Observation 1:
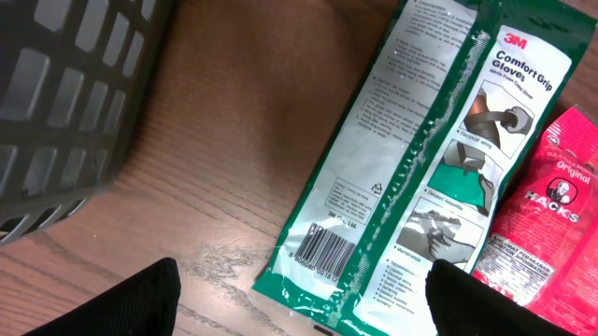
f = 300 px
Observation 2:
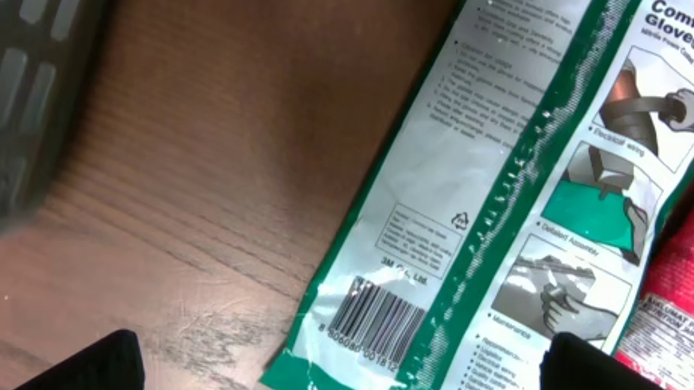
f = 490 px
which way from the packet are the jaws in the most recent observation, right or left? left
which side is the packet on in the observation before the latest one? right
